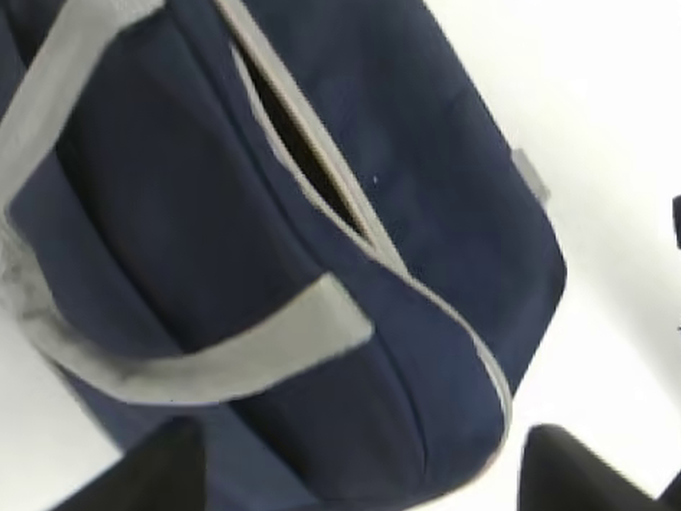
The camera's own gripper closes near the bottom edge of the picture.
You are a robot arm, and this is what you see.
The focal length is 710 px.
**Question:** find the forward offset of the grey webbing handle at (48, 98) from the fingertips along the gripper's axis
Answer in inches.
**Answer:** The grey webbing handle at (48, 98) is 4.0 inches ahead.

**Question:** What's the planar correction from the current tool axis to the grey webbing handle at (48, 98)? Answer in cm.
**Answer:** Aligning the claw with the grey webbing handle at (48, 98) in the end effector's frame takes 8.8 centimetres to the left and 5.6 centimetres up.

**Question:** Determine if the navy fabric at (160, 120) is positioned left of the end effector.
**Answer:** yes

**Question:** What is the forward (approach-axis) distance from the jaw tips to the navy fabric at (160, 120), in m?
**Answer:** Around 0.088 metres to go.

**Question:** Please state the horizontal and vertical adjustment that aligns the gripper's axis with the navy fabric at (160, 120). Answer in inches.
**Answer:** To center the navy fabric at (160, 120) on the tool axis, the gripper moves 2.1 inches to the left and 2.1 inches up.

